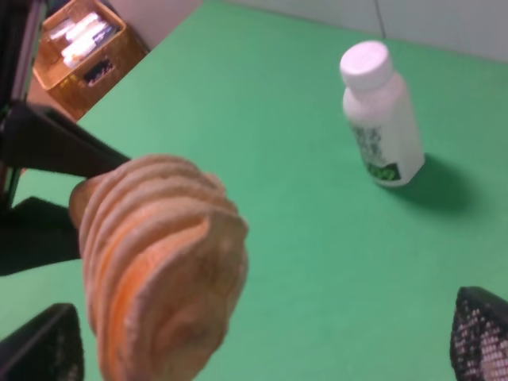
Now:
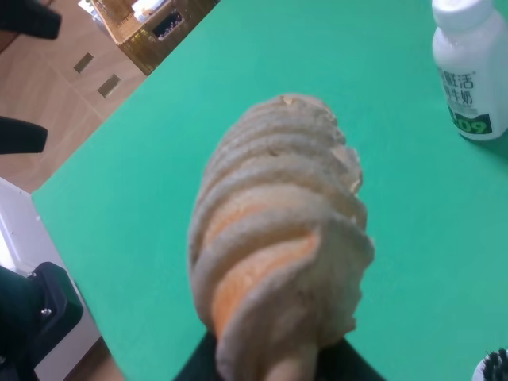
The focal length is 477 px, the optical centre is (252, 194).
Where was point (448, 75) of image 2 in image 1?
[358, 129]
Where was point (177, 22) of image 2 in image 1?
[108, 69]
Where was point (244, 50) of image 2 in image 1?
[173, 99]
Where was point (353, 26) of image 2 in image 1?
[276, 80]
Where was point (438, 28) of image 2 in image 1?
[347, 89]
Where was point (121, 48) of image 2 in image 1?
[50, 93]
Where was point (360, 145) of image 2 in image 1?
[285, 191]
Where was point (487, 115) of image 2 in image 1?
[395, 164]
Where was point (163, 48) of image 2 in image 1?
[93, 93]
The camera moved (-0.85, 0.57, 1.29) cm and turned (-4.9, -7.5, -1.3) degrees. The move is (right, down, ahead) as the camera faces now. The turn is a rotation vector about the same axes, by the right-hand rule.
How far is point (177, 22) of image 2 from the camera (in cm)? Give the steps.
In image 1: (108, 69)
Lens distortion: small
Corrected for the turn = (108, 69) rotated by (4.9, 7.5, 1.3) degrees = (174, 26)
Parallax in y = 26 - 22 = 4 px, too small to triangulate
Depth ≈ 142.5 cm
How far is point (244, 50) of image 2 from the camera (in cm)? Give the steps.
In image 1: (173, 99)
Lens distortion: small
Corrected for the turn = (173, 99) rotated by (4.9, 7.5, 1.3) degrees = (238, 56)
Parallax in x = 238 - 244 = -6 px, too small to triangulate
Depth ≈ 73.9 cm
